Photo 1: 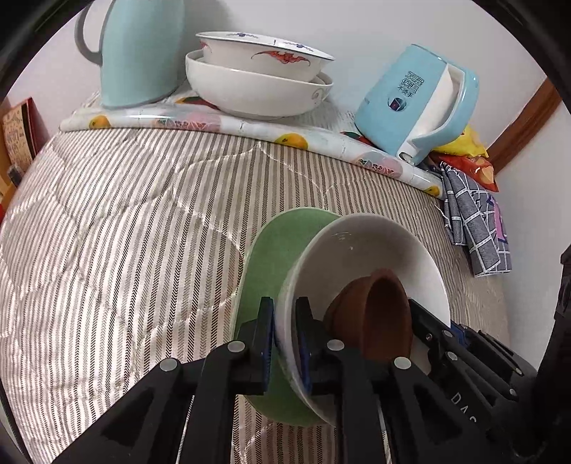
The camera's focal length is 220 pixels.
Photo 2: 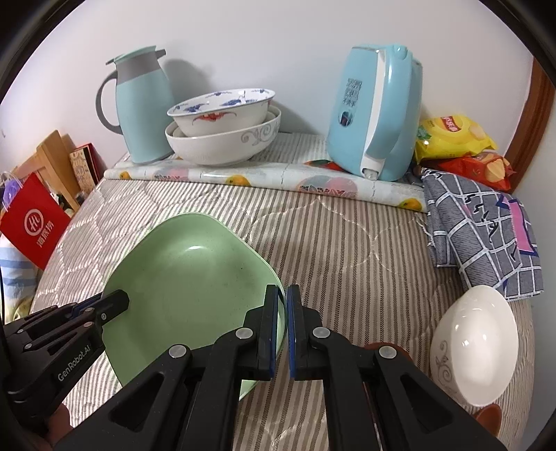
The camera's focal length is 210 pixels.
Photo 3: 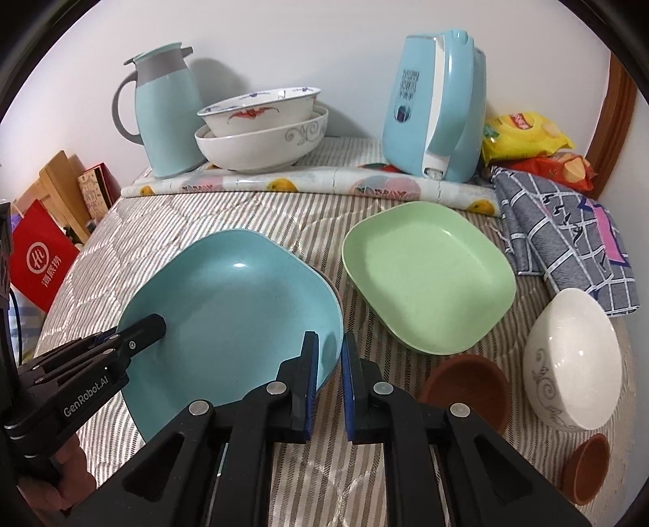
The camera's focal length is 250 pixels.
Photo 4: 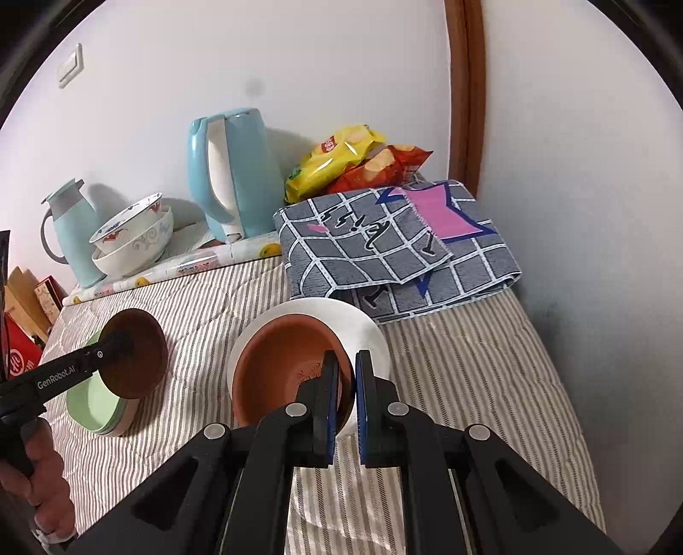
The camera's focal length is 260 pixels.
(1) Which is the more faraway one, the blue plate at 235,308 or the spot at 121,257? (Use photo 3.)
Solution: The spot at 121,257
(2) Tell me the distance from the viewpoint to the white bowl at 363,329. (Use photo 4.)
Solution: About 8.1 inches
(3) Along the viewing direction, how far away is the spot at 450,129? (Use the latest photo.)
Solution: About 17.5 inches
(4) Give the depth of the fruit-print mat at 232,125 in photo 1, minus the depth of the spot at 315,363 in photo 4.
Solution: 3.0 inches
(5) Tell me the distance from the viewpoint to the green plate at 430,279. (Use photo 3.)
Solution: About 8.6 inches
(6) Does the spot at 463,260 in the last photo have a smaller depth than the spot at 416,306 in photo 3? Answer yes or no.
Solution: No
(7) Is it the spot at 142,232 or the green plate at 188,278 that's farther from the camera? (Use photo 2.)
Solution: The spot at 142,232
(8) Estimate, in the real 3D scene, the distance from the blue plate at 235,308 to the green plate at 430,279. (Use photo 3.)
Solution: About 6.7 inches
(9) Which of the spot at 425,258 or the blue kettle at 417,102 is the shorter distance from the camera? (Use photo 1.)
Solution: The spot at 425,258
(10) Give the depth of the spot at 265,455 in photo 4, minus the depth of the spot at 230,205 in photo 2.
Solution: -8.9 inches
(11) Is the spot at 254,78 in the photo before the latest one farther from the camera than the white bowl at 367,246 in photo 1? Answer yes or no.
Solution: Yes
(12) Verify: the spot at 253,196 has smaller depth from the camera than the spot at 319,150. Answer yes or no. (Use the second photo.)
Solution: Yes
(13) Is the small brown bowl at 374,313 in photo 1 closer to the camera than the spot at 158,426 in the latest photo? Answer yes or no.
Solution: Yes
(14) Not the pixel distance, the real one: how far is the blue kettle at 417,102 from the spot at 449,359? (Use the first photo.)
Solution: About 12.3 inches
